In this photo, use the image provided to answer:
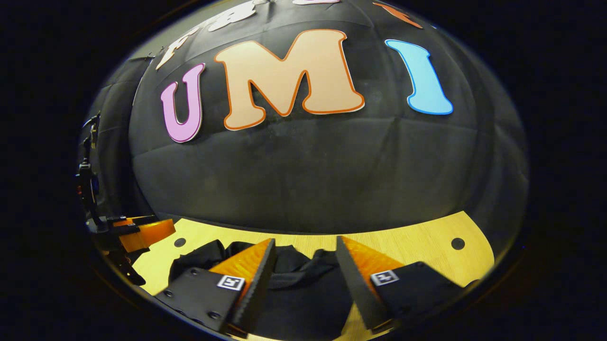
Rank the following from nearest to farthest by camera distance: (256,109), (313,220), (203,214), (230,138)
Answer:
(256,109) < (230,138) < (313,220) < (203,214)

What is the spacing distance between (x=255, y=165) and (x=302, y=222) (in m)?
0.235

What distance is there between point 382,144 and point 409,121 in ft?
0.344

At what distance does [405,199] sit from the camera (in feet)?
1.203

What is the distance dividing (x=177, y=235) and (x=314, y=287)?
518mm

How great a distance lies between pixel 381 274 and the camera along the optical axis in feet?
0.223

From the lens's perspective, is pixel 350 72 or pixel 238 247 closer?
pixel 350 72

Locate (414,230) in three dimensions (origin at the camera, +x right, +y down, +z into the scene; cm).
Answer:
(32.8, 14.5, 33.9)

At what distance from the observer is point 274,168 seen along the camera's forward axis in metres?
0.405

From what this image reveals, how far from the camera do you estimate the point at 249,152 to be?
400 millimetres

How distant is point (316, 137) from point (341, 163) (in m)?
0.094

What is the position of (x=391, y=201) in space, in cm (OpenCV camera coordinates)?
(25.7, 5.1, 37.9)

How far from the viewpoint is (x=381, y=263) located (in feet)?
0.284

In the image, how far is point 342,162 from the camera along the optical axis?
36.6 centimetres

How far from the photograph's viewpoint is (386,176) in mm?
356

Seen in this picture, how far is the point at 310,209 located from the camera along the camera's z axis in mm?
436

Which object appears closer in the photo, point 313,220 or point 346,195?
point 346,195

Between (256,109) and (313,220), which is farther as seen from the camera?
(313,220)

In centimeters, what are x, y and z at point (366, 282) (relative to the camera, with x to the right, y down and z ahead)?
(3.9, 6.4, 6.8)

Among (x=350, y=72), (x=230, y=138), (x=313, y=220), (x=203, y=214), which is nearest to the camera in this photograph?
(x=350, y=72)

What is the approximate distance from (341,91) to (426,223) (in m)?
0.484

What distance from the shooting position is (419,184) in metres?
0.341

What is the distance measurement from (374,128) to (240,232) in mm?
510
